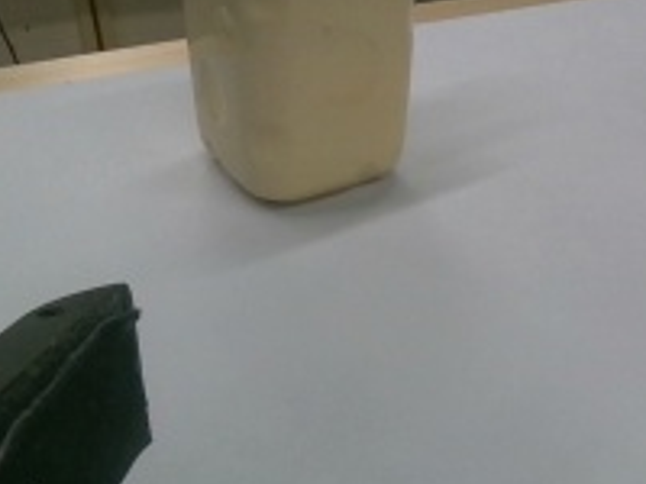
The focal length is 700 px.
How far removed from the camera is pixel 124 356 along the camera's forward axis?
88 mm

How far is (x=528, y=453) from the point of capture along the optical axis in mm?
206

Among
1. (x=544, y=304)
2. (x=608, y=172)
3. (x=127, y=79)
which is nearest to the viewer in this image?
(x=544, y=304)

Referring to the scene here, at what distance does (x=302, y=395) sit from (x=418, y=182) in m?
0.147

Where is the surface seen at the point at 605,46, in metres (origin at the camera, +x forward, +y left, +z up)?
(0.505, -0.210, 0.145)

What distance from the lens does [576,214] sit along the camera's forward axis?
31.7 centimetres

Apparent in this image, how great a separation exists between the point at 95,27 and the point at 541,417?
1458mm

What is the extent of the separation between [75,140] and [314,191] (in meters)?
0.136

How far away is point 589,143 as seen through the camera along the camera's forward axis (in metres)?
0.376

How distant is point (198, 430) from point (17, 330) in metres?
0.145

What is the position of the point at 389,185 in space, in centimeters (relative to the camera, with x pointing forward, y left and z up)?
(33.8, -3.3, 2.7)

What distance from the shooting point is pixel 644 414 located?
0.714 feet

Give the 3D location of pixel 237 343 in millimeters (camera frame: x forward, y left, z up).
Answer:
(248, 29, -36)

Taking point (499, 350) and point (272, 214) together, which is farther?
point (272, 214)

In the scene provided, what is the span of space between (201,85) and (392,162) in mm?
93

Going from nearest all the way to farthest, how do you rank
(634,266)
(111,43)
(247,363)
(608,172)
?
(247,363)
(634,266)
(608,172)
(111,43)

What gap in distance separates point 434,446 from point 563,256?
0.120 metres

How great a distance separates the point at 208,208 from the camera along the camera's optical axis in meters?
0.321

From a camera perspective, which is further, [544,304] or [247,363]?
[544,304]

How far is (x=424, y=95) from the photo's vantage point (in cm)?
42.7

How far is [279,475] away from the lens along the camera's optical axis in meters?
0.202

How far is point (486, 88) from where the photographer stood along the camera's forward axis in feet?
1.426
